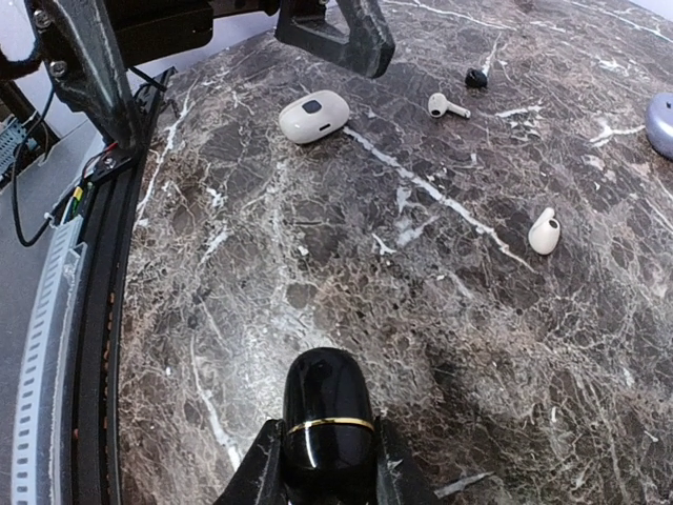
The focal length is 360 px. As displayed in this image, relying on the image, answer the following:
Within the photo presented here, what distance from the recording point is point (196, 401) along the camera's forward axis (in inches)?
6.63

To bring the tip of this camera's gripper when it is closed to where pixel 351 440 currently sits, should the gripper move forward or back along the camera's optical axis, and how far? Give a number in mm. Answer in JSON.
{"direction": "back", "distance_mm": 22}

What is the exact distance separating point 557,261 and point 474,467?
0.106 m

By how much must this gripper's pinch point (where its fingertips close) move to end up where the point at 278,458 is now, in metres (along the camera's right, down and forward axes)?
(-0.011, -0.006, -0.021)

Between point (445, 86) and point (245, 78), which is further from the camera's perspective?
point (245, 78)

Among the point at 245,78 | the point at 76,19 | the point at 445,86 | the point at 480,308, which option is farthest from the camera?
the point at 245,78

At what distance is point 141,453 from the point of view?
0.515 feet

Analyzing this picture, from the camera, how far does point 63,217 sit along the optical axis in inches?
13.47

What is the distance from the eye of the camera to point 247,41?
492 millimetres

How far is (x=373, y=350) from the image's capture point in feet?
0.524

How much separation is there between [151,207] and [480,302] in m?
0.263

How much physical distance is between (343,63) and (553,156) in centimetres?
15.7

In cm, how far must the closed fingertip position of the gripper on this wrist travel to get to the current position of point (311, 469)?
2.8

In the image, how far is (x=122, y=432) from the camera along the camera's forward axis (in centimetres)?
16.7

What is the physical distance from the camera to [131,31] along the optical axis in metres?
0.110

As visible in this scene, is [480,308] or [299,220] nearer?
[480,308]

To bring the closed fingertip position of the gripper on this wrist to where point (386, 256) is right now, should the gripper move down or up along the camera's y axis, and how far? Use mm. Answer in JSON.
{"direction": "up", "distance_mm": 51}

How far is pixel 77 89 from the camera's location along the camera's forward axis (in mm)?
91

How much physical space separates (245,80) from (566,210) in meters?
0.363

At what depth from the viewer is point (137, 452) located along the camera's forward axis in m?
0.158

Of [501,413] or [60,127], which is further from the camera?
[60,127]

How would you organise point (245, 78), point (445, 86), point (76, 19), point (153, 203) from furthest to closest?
point (245, 78)
point (153, 203)
point (445, 86)
point (76, 19)

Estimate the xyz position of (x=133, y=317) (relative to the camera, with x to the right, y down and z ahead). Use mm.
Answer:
(-130, 43, 216)

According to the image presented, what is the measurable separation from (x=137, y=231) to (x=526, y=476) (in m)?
0.305

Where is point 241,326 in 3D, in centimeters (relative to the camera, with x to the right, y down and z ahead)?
(-4.6, 3.9, 18.8)

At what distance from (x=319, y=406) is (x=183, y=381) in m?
0.130

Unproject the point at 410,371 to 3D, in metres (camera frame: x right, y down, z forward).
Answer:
(0.037, 0.052, 0.149)
